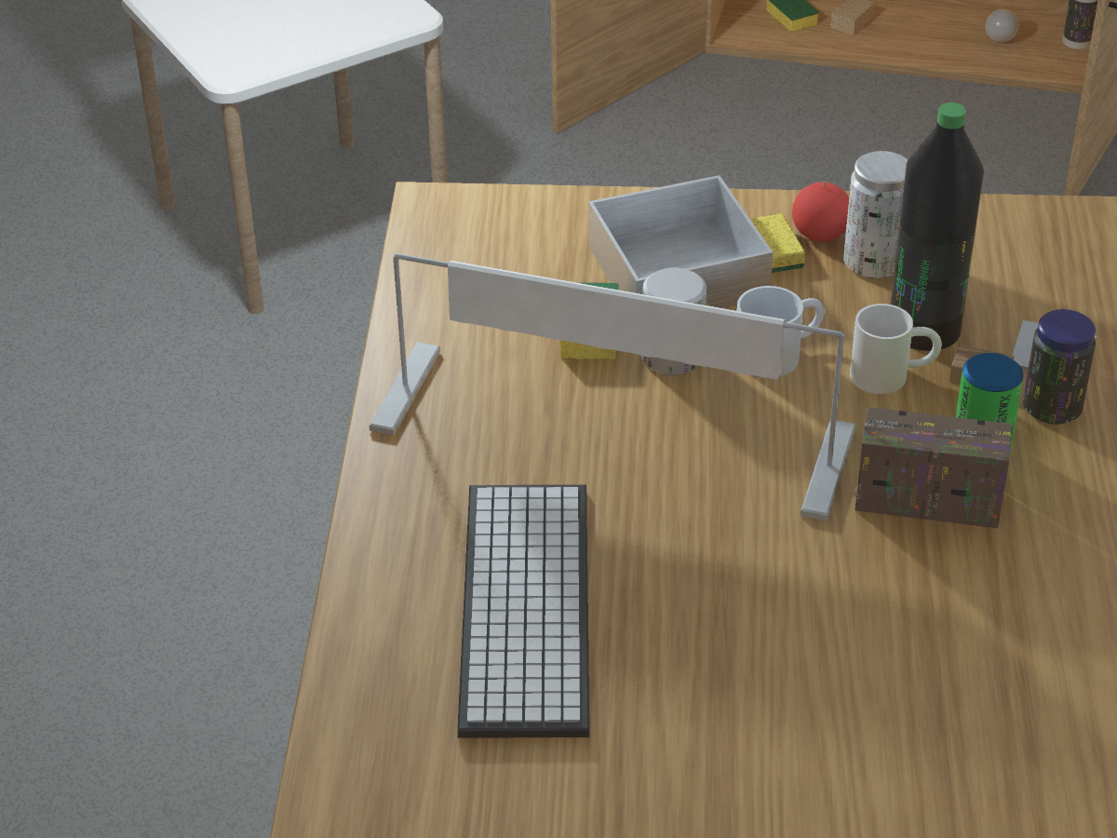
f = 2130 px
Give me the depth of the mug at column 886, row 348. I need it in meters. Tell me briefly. 2.45 meters.
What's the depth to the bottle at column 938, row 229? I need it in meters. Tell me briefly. 2.44 meters or so.
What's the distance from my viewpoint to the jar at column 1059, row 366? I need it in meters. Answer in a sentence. The jar at column 1059, row 366 sits about 2.39 meters away.
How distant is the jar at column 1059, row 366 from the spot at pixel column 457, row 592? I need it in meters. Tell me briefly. About 0.72 meters.
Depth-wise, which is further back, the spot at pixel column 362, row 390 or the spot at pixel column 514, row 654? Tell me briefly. The spot at pixel column 362, row 390, by depth.
